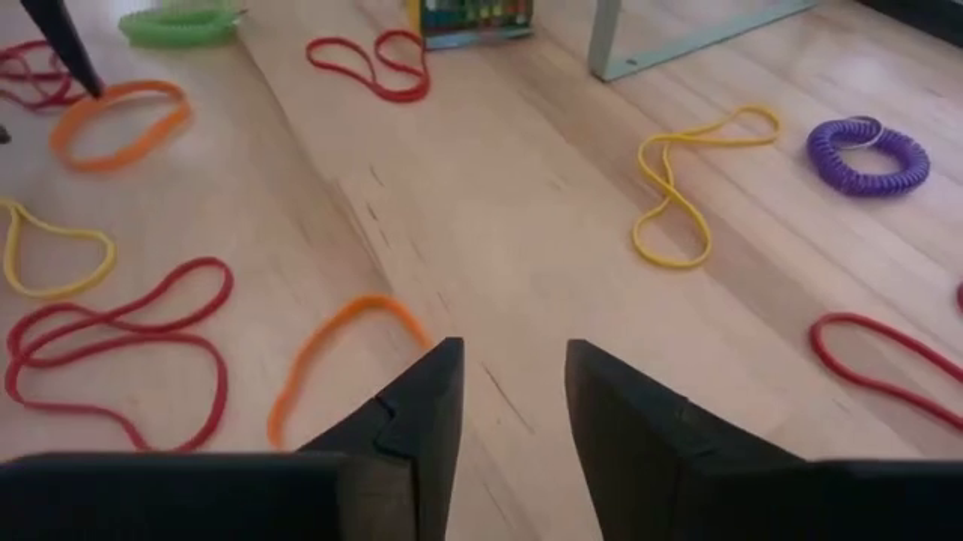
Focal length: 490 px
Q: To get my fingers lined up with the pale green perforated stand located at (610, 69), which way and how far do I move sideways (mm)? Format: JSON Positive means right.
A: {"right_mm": 64}
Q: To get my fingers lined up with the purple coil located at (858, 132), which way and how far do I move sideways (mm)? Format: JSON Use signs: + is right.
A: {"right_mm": 175}
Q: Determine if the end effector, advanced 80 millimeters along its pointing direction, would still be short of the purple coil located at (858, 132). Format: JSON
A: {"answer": true}
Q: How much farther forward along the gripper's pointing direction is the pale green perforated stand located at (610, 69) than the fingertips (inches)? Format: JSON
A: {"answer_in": 7.9}
